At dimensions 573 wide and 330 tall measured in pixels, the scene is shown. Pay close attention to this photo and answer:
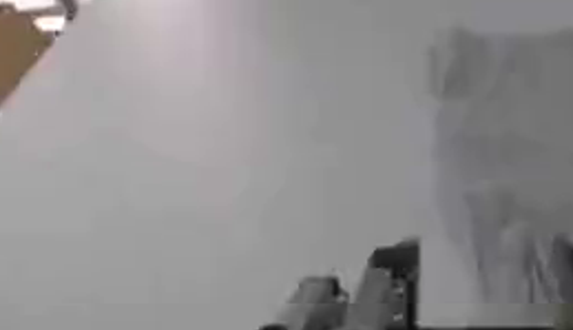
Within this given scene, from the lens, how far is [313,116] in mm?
474

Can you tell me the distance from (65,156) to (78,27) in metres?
0.20

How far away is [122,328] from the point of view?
1.188 ft

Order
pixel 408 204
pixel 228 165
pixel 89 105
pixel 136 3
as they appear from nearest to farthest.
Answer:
pixel 408 204, pixel 228 165, pixel 89 105, pixel 136 3

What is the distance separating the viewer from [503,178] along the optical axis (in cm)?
38.7

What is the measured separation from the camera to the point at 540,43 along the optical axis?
19.41 inches

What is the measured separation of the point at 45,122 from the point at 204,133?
118mm

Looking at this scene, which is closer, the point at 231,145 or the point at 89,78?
the point at 231,145

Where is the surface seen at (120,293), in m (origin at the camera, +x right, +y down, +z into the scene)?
(-0.075, 0.060, 0.381)

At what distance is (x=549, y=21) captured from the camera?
520 mm

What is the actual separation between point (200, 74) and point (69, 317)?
0.22 metres

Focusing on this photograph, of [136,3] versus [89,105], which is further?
[136,3]

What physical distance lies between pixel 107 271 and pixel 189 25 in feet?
0.91

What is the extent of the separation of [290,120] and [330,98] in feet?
0.10

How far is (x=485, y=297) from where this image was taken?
32.7 centimetres

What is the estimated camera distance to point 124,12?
2.164 feet

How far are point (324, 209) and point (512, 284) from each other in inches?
4.46

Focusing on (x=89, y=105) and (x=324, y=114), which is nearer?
(x=324, y=114)

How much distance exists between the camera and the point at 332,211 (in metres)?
0.40

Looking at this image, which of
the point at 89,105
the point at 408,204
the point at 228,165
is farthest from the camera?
the point at 89,105

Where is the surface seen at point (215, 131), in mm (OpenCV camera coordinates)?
(-42, -22, 481)

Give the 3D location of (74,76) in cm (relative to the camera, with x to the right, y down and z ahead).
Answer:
(-15.1, -6.7, 57.8)

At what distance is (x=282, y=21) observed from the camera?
59.6 cm
